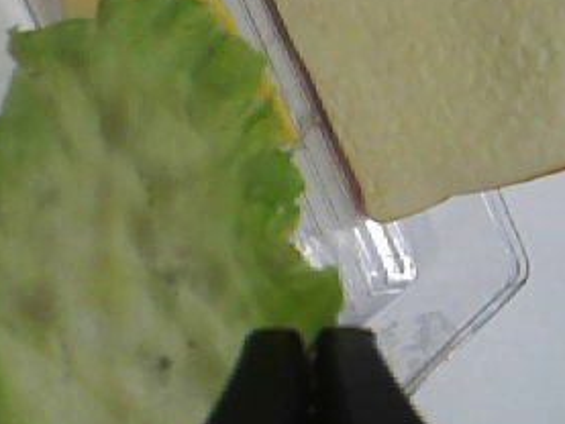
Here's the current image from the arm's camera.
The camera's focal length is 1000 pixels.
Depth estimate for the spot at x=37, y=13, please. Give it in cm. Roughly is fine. Depth: 32 centimetres.
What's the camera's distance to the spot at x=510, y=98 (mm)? Roughly 341 millimetres from the viewpoint.
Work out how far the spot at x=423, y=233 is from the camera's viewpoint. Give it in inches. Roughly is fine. The depth is 17 inches.
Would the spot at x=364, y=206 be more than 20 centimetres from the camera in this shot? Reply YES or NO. YES
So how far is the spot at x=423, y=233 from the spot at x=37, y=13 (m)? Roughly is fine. It's about 0.19 metres.
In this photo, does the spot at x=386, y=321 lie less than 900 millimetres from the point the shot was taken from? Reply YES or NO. YES
